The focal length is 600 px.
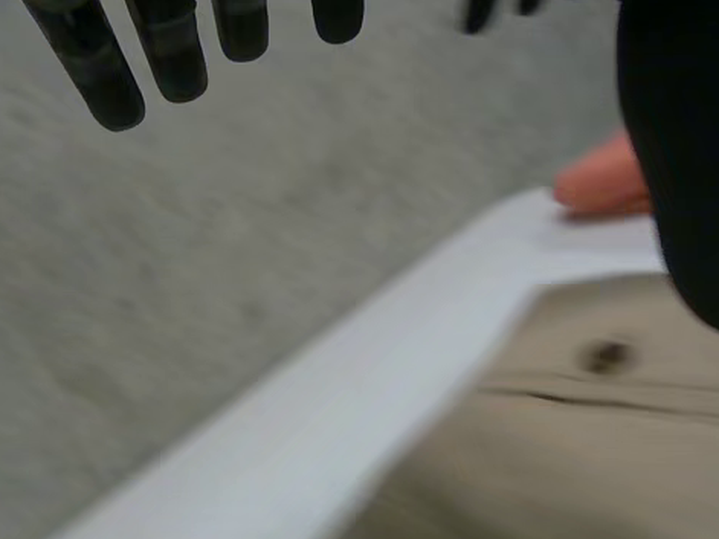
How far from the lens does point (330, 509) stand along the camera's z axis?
346 mm

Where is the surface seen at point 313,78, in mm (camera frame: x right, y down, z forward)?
(-57, -239, 747)

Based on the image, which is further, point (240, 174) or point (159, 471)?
point (240, 174)

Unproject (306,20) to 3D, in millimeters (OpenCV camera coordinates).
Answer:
(-67, -313, 747)

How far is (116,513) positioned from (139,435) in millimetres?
88

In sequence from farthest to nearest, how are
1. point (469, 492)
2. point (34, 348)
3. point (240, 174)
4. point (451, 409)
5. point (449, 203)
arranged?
point (449, 203) > point (240, 174) > point (34, 348) > point (451, 409) > point (469, 492)

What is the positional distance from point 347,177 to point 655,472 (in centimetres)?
56.7

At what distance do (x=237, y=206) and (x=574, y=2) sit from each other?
77.1 cm

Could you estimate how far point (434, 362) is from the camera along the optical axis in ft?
1.533

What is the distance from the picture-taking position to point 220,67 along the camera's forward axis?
67.8cm

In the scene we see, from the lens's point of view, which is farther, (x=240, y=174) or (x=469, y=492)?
(x=240, y=174)

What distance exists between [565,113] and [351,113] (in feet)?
1.450

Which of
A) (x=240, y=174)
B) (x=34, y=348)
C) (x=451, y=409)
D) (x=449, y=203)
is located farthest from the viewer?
(x=449, y=203)

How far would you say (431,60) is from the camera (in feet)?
2.826

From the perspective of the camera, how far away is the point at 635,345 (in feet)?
1.127

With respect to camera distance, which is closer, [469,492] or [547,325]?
[469,492]

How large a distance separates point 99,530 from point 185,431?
13.2 cm

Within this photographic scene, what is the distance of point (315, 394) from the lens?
0.537 m

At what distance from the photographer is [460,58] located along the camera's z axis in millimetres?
893

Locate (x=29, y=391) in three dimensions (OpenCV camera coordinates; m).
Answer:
(-0.302, 0.112, 0.544)

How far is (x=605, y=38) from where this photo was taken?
43.66 inches

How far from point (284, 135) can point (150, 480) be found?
40.5cm

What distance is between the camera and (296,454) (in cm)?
44.0
